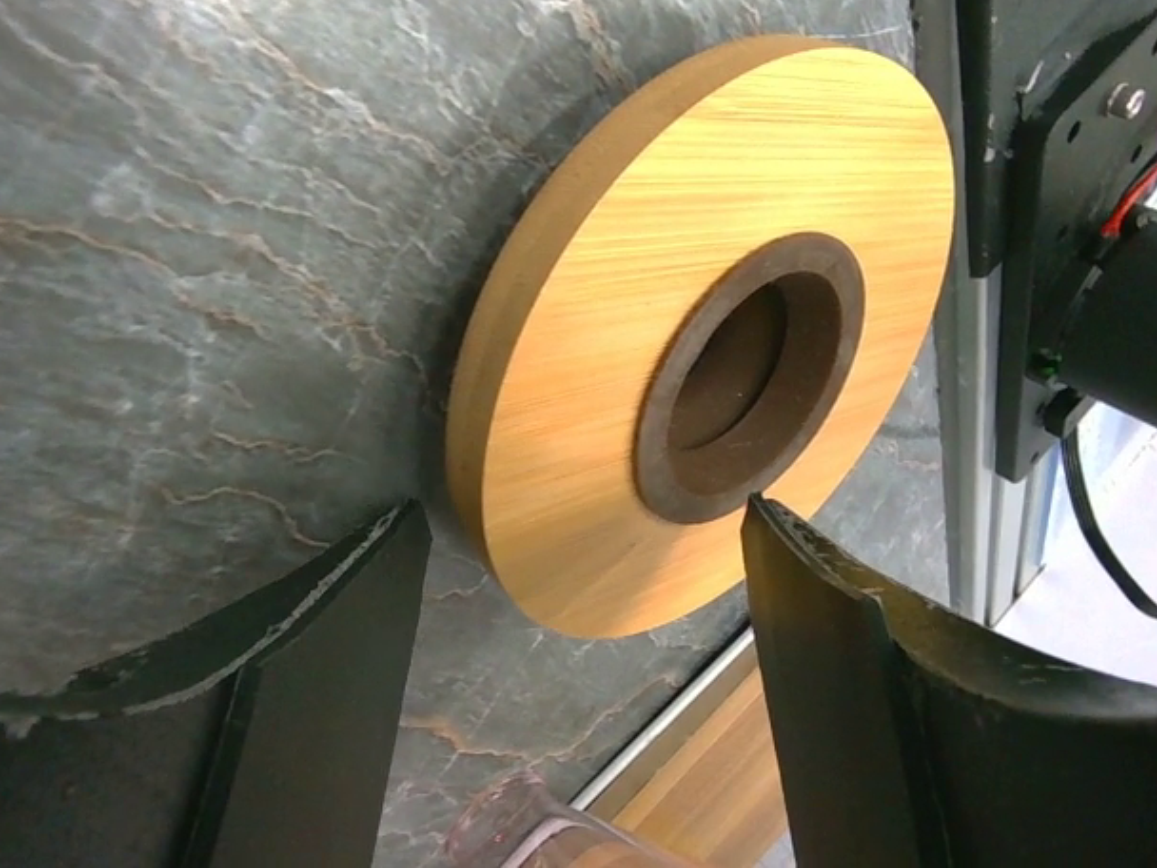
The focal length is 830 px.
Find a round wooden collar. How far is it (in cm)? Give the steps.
Position in the image: (706, 305)
Edge pixels: (515, 599), (877, 56)
Apparent size = sqrt((877 - 515)^2 + (599 - 56)^2) = 653 px
Real size ≈ 10.7 cm
Depth = focal length * real size / apparent size = 830 * 10.7 / 653 = 13.6 cm
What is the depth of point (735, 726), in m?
0.281
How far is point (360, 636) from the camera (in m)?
0.106
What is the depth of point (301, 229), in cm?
11.2
